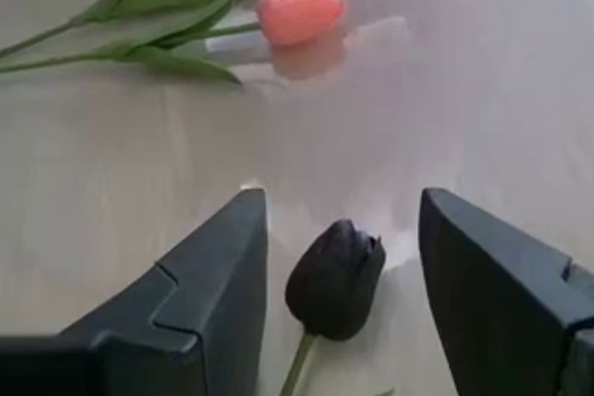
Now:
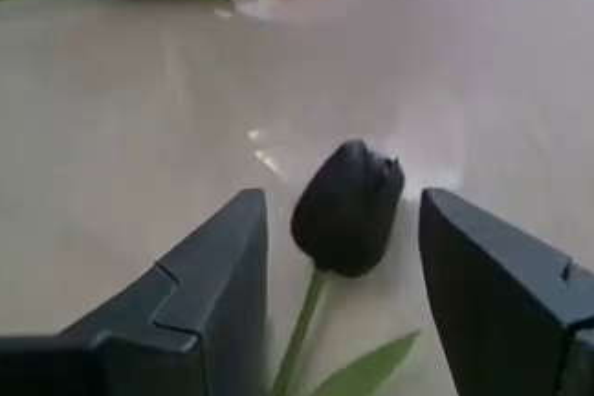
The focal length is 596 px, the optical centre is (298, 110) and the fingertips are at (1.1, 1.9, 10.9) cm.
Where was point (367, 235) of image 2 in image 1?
[350, 306]
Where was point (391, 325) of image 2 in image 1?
[369, 386]
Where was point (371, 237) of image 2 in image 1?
[354, 308]
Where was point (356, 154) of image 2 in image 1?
[345, 233]
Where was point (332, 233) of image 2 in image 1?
[320, 303]
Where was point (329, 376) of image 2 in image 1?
out of view
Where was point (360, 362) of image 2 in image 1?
out of view
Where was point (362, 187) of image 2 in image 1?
[348, 263]
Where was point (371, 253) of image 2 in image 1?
[354, 322]
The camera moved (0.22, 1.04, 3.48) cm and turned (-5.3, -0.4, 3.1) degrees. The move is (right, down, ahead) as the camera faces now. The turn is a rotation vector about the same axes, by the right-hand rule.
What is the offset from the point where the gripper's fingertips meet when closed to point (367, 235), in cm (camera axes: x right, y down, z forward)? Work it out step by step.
In image 1: (350, 306)
Lens distortion: small
Without the rotation = (350, 306) rotated by (5.3, 0.4, -3.1) degrees = (362, 244)
Shift in y = 244 - 235 = 9 px, too small to triangulate
Depth by eye: about 20.3 cm
Right of the camera = (x - centre x) * depth / focal length = (367 - 298) * 20.3 / 596 = 2.4 cm
Down from the camera = (y - centre y) * depth / focal length = (235 - 110) * 20.3 / 596 = 4.3 cm
From the fingertips = (right, down, depth) - fingertips = (2.4, 4.3, 20.3) - (1.1, 1.9, 10.9) = (1.3, 2.4, 9.4) cm
Between the fingers? no
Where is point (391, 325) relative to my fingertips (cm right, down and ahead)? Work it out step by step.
In image 1: (369, 386)
Lens distortion: small
Without the rotation = (369, 386) rotated by (5.3, 0.4, -3.1) degrees = (383, 318)
Shift in x = 383 - 391 = -8 px, too small to triangulate
Depth by eye: about 20.7 cm
Right of the camera = (x - centre x) * depth / focal length = (391 - 298) * 20.7 / 596 = 3.2 cm
Down from the camera = (y - centre y) * depth / focal length = (325 - 110) * 20.7 / 596 = 7.5 cm
From the fingertips = (right, down, depth) - fingertips = (3.2, 7.5, 20.7) - (1.1, 1.9, 10.9) = (2.1, 5.6, 9.8) cm
Between the fingers? no
